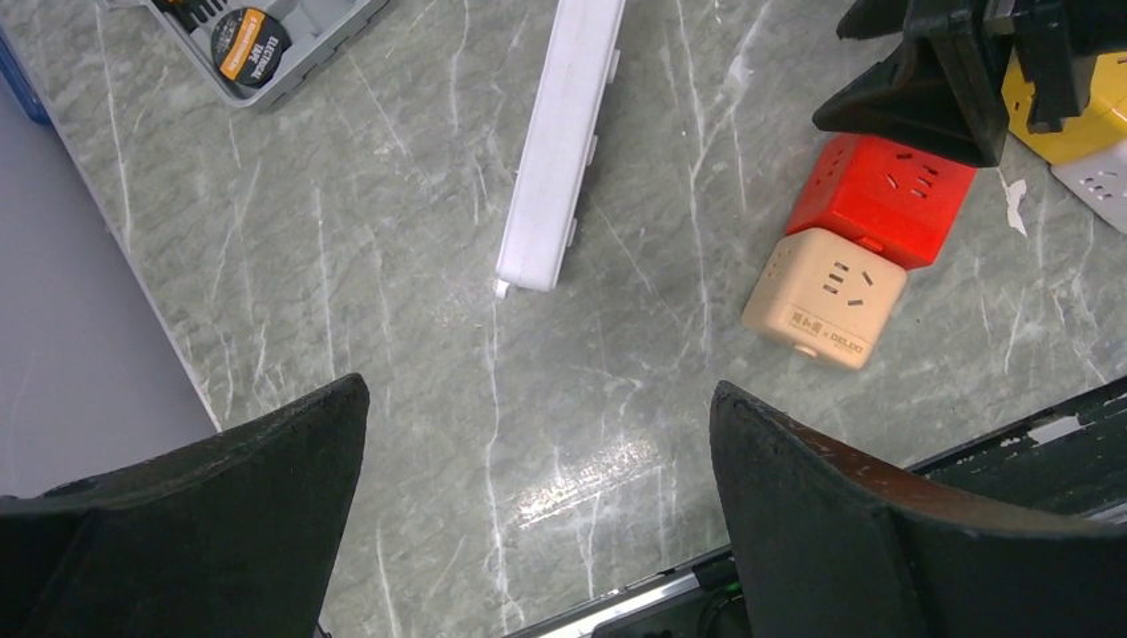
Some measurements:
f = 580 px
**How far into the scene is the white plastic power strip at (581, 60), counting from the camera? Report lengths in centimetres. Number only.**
26.3

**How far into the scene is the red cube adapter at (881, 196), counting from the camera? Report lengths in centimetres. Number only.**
27.6

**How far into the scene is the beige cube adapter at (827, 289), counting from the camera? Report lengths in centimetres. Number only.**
28.7

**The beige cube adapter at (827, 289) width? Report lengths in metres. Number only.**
0.066

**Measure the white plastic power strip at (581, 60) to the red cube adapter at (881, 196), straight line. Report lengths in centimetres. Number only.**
15.8

